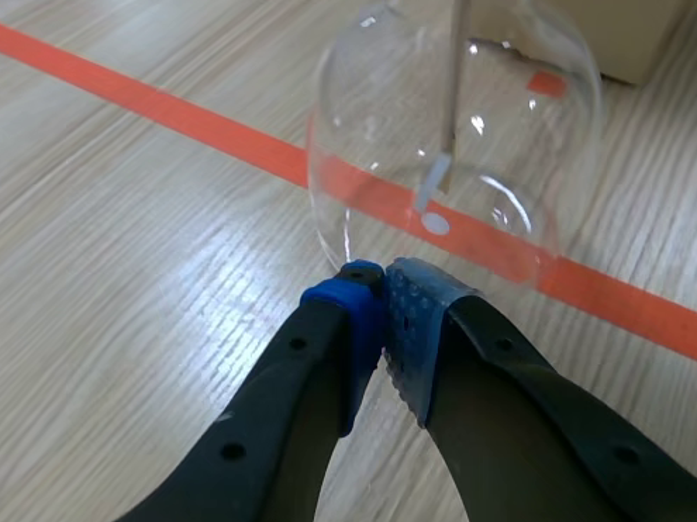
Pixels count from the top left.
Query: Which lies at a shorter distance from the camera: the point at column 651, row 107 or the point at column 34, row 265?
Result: The point at column 34, row 265
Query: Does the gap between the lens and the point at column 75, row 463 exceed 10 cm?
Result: Yes
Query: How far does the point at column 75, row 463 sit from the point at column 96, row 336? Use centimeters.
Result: 4.6 cm
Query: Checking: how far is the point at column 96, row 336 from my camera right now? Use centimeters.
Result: 20.0 cm
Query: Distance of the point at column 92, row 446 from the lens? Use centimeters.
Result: 17.6 cm
